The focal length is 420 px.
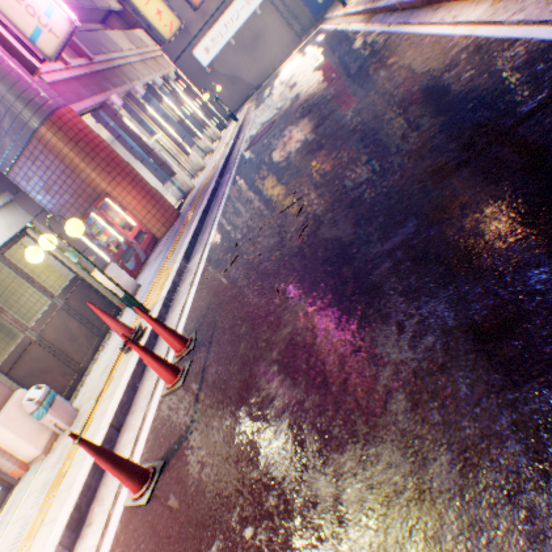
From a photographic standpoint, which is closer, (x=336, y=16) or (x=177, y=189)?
(x=177, y=189)

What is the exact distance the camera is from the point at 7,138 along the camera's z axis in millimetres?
11075

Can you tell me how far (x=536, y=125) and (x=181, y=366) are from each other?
12.9 ft

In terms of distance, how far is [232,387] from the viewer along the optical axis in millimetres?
3735

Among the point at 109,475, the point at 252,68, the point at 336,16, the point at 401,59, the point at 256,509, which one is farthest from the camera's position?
the point at 252,68

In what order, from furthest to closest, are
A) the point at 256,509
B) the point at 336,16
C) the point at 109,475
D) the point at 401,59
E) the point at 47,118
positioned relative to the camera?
1. the point at 336,16
2. the point at 47,118
3. the point at 401,59
4. the point at 109,475
5. the point at 256,509

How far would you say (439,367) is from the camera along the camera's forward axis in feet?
7.82

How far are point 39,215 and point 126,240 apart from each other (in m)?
3.07

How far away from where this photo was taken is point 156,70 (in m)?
21.1

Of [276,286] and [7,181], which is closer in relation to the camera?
[276,286]

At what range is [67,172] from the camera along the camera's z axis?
1158 cm

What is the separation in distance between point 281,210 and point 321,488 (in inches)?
185

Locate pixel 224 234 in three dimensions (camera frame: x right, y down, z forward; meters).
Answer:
(-1.03, -0.80, 8.04)

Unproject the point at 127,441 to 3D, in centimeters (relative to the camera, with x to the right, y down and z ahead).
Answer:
(-167, 185, 445)

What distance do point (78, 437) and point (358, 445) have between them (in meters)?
2.34

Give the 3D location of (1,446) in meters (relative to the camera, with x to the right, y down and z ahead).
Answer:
(-3.90, 2.43, 5.40)

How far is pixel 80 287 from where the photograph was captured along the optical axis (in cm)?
821

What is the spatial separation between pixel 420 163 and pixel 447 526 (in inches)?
132

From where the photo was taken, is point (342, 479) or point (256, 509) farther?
point (256, 509)

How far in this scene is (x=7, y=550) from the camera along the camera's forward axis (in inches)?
163

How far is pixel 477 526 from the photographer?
1.71 metres

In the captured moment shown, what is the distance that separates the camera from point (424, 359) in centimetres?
250

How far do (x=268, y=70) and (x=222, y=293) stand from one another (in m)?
32.0
